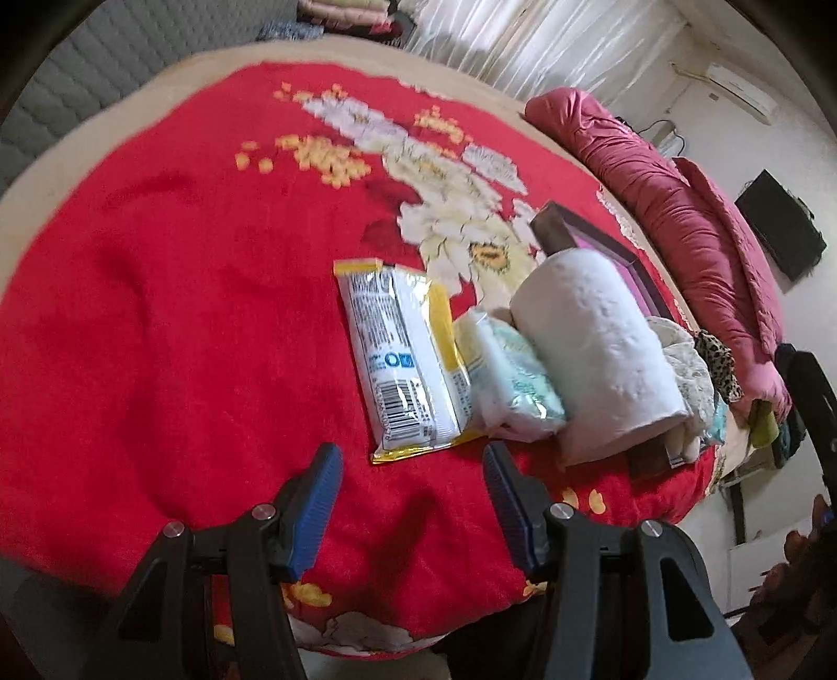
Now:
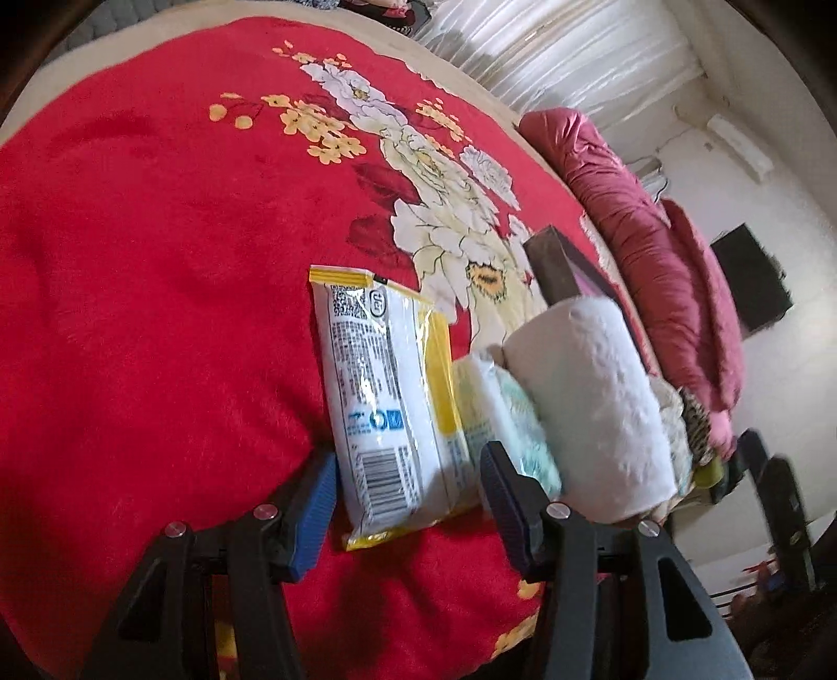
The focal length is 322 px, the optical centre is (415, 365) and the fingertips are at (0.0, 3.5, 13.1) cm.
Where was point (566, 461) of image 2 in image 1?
[565, 390]
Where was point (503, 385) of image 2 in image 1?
[497, 330]
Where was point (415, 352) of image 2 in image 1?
[419, 312]
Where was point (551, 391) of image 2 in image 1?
[546, 333]
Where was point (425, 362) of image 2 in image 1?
[428, 319]
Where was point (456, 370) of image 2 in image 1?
[458, 324]
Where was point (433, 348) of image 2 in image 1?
[434, 308]
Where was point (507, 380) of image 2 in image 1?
[503, 327]
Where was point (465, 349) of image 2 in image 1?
[465, 308]
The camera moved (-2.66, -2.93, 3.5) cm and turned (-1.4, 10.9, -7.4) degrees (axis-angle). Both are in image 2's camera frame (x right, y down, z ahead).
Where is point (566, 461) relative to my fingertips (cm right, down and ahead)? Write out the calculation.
Same point in image 1: (565, 390)
Lens distortion: large, but it mostly cancels out here
Without the rotation = (565, 390) rotated by (1.4, -10.9, 7.4) degrees = (492, 395)
Parallax in x = 492 − 566 = -74 px
Pixels from centre = 492 − 415 = 77 px
Depth = (focal length × move right − pixels from centre × move ahead) ÷ parallax = (322 × (-2.66) − 77 × 3.5) ÷ (-74) = (-856.52 − 269.5) ÷ (-74) = -1126.02 ÷ (-74) = 15.2 cm
Right of the camera ≈ 8.0 cm
Down from the camera ≈ 5.1 cm
From the fingertips = (right, down, depth) − fingertips = (8.0, 5.1, 15.2) − (0.0, 3.5, 13.1) = (8.0, 1.6, 2.1) cm
Would closing now pinch that exact spot? no
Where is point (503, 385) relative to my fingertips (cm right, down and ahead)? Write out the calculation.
Same point in image 1: (497, 330)
Lens distortion: small
Without the rotation = (497, 330) rotated by (1.4, -10.9, 7.4) degrees = (439, 330)
Parallax in x = 439 − 503 = -64 px
Pixels from centre = 439 − 415 = 24 px
Depth = (focal length × move right − pixels from centre × move ahead) ÷ parallax = (322 × (-2.66) − 24 × 3.5) ÷ (-64) = (-856.52 − 84) ÷ (-64) = -940.52 ÷ (-64) = 14.7 cm
Right of the camera = (x − centre x) × depth ÷ focal length = (503 − 415) × 14.7 ÷ 322 = 4.0 cm
Down from the camera = (y − centre y) × depth ÷ focal length = (385 − 365) × 14.7 ÷ 322 = 0.9 cm
From the fingertips = (right, down, depth) − fingertips = (4.0, 0.9, 14.7) − (0.0, 3.5, 13.1) = (4.0, -2.6, 1.6) cm
Would closing now pinch that exact spot? no
